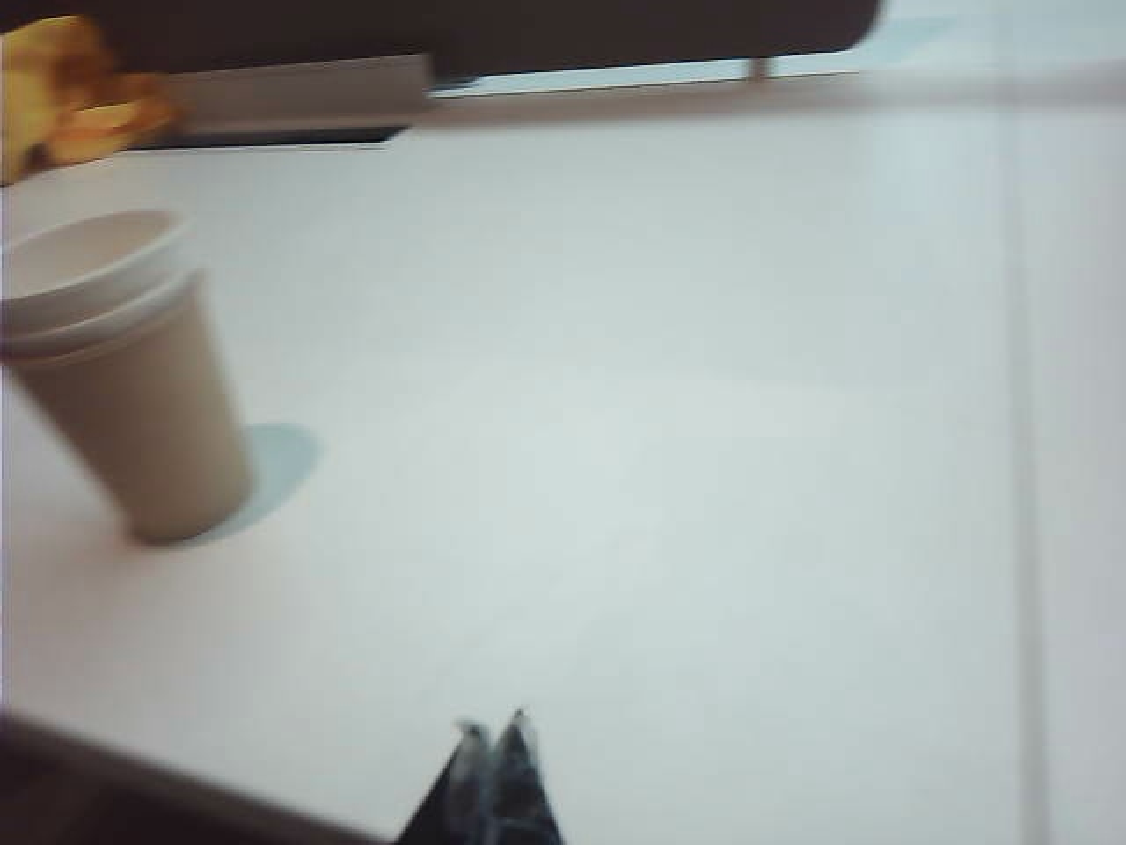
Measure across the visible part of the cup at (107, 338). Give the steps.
Real size ~ 12.9 cm
Endpoints: (79, 223), (157, 541)
Apparent size = sqrt((157 - 79)**2 + (541 - 223)**2) = 327 px
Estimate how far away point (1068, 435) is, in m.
0.299
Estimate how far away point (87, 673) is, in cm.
27.8
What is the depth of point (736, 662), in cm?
24.2
